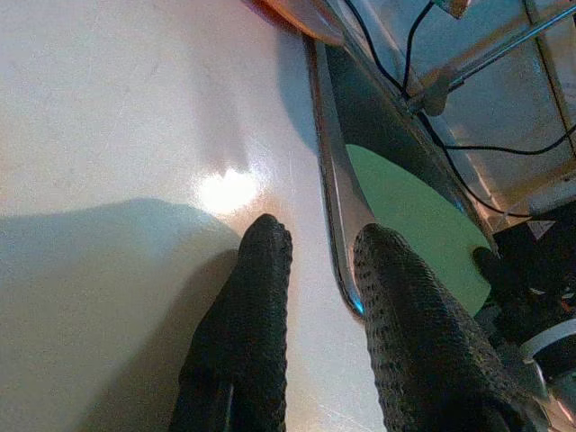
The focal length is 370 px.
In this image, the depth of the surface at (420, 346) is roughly 60 mm.
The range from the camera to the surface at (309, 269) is 139 mm.
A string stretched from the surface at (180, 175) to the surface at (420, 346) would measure 81 mm.
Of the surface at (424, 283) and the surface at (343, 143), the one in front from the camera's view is the surface at (424, 283).
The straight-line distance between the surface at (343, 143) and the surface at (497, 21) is 438 mm.
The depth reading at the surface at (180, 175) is 110 mm.
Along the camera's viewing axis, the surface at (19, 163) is 76 mm out.
